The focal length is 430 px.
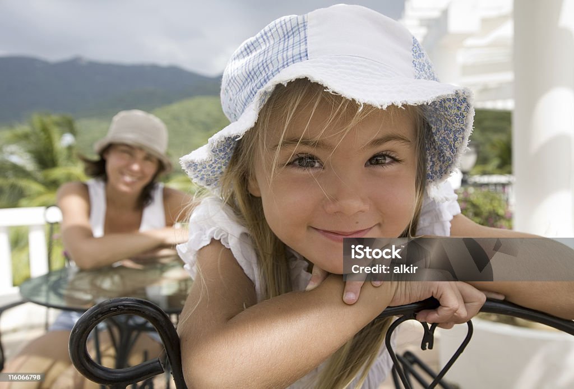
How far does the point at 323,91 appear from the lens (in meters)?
0.81

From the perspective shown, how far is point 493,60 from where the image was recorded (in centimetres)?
866

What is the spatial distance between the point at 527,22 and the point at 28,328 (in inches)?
170

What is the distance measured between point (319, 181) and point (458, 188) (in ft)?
12.8

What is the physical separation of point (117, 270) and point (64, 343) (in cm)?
43

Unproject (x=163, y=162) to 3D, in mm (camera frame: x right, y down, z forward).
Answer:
(-808, -208, 2828)

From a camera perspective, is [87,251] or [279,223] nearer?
[279,223]

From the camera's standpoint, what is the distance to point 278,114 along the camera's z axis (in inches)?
33.3

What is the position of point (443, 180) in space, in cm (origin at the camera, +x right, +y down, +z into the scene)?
(39, -3, 107)

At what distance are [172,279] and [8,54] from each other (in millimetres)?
36496

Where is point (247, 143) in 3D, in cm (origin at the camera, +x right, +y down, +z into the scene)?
(-9, -12, 98)

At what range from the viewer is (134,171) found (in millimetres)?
2617

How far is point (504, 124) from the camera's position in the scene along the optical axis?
23.9 metres

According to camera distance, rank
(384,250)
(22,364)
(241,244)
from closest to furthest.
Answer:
(384,250) < (241,244) < (22,364)

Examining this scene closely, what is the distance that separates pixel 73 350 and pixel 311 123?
1.79ft

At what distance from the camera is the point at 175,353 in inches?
29.0

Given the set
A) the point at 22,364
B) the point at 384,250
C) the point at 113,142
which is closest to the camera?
the point at 384,250

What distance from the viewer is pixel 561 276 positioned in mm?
840

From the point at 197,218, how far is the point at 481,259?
658mm

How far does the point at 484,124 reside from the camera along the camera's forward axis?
24.5 metres

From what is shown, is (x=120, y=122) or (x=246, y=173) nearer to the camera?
(x=246, y=173)

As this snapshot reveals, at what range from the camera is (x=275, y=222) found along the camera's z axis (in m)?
0.87
